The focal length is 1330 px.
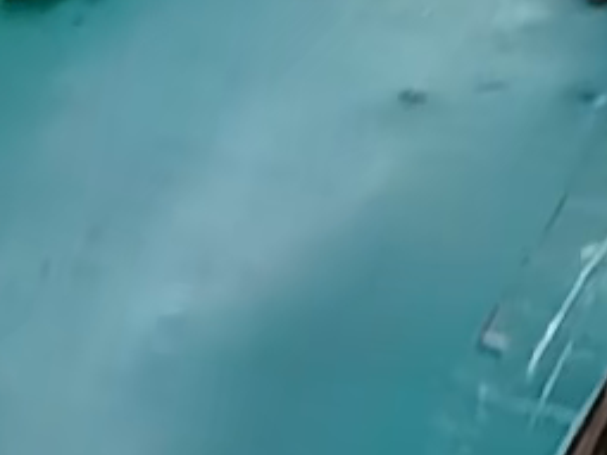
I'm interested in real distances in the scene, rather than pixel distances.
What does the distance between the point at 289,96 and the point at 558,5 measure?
175 millimetres

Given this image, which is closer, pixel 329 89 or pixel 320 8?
pixel 329 89

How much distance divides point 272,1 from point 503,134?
192 millimetres

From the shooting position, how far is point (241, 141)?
57.9 cm

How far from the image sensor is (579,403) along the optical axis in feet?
1.419

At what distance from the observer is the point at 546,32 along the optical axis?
0.667 metres

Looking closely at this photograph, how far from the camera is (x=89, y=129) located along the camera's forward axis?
1.868 feet

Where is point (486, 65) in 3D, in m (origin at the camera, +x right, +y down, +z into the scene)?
(0.088, -0.078, 0.642)

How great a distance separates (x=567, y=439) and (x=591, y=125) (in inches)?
8.18

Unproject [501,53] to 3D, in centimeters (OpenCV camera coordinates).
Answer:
(9.7, -8.5, 65.4)

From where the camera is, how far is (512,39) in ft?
2.180

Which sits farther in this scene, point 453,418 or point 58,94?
point 58,94

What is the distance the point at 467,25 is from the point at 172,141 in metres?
0.196

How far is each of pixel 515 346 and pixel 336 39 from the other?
266 mm

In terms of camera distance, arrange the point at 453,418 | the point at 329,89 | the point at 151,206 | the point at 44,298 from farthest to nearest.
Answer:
the point at 329,89, the point at 151,206, the point at 44,298, the point at 453,418

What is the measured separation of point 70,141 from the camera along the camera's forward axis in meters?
0.566

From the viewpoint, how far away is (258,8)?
2.331 ft

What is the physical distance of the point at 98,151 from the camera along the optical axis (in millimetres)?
558

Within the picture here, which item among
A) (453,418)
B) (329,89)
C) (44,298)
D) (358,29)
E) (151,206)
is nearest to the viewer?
(453,418)

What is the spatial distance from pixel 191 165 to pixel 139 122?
0.031 m

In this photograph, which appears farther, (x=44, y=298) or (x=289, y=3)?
(x=289, y=3)

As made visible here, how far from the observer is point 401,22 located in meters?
0.696

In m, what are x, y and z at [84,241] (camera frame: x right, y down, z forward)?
(-0.084, 0.005, 0.511)
